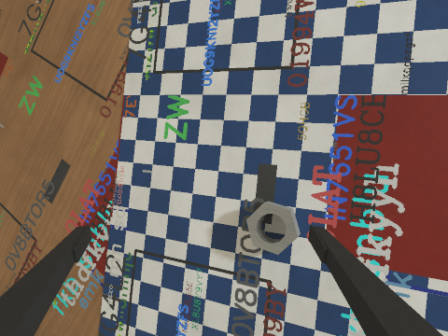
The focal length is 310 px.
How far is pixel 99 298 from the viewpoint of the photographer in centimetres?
28.8

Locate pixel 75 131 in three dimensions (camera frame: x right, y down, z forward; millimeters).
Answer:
(-151, -36, 308)

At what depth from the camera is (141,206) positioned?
0.277 m

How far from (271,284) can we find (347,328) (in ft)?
0.181

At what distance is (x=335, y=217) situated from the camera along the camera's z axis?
22.7 cm

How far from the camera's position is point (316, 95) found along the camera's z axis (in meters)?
0.235

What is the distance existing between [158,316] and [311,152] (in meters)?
0.185

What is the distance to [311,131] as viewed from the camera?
23.4 centimetres

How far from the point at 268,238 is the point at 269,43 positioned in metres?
0.148

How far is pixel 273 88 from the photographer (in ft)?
0.803

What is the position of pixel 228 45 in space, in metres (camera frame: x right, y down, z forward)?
(0.003, -0.100, 0.258)

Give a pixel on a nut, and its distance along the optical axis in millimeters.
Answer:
(262, 237), 229 millimeters

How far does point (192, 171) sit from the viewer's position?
0.863 ft

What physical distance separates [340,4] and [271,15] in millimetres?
48

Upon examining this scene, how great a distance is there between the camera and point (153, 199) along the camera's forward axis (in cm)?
27.4

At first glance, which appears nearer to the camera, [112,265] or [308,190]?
[308,190]
